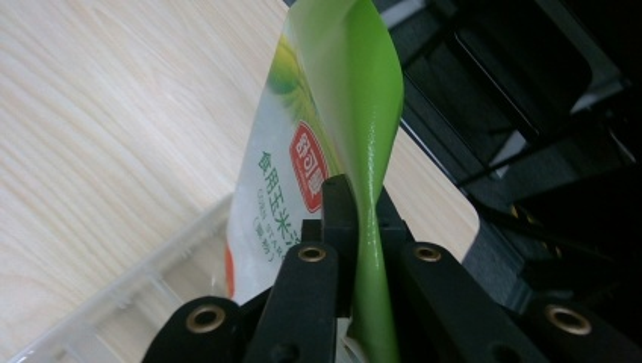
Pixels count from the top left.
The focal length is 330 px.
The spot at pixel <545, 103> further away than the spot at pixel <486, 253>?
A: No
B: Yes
A: No
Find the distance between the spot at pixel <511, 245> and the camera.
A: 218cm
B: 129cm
B: 129cm
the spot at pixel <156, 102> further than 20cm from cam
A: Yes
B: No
A: Yes
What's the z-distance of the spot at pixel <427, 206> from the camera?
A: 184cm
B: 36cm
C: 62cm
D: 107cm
B: 36cm
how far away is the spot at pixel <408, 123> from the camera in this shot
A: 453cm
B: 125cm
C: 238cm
B: 125cm
